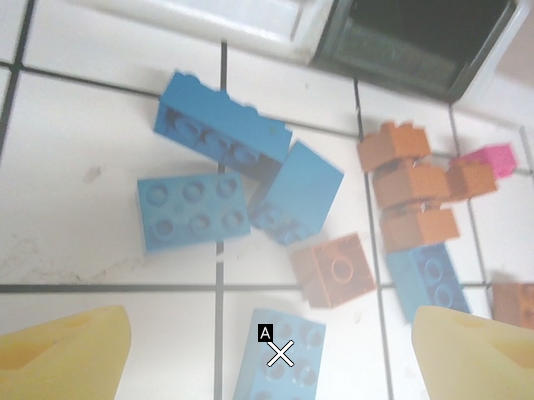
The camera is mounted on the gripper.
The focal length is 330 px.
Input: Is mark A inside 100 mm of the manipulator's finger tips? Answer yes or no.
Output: Yes.
